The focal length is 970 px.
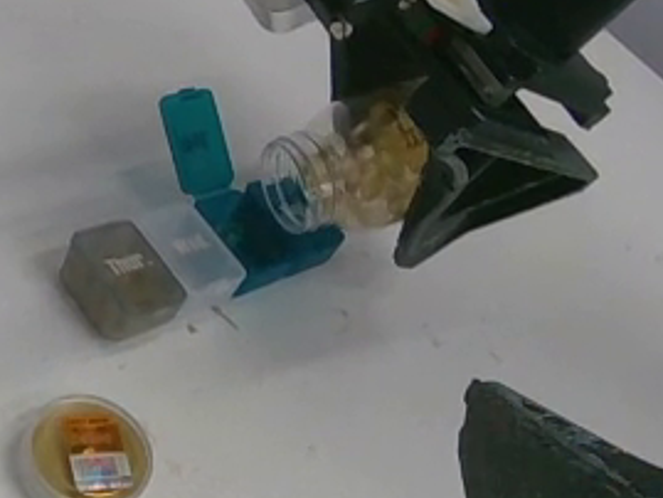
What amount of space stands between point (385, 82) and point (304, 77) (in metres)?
0.147

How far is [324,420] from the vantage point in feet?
1.150

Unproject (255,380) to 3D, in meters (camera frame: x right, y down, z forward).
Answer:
(-0.028, 0.047, 0.347)

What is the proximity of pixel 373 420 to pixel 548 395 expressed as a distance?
0.317 ft

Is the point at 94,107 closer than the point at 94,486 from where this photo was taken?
No

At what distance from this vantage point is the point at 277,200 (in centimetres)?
36.6

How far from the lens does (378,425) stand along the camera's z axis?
0.362 m

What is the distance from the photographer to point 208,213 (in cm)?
36.9

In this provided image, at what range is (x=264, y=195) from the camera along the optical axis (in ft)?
1.240

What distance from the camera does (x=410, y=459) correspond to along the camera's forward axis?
14.13 inches

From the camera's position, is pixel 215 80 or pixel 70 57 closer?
pixel 70 57

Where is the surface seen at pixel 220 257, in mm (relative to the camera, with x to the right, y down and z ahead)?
(-41, 3, 349)

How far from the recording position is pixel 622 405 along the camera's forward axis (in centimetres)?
44.5

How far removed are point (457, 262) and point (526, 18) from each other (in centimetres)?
17.2

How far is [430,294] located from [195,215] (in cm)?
12.3

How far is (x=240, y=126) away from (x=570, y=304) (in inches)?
6.99

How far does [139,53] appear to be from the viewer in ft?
1.484

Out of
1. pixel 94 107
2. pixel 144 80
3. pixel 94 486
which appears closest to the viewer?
pixel 94 486

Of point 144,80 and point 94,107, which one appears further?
point 144,80

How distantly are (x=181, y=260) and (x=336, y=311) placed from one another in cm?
8.2

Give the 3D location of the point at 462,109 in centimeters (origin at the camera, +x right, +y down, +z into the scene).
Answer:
(3.6, -4.0, 29.0)

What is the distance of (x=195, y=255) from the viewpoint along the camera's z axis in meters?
0.343

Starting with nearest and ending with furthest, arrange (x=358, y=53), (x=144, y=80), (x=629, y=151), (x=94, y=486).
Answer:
(x=94, y=486) < (x=358, y=53) < (x=144, y=80) < (x=629, y=151)
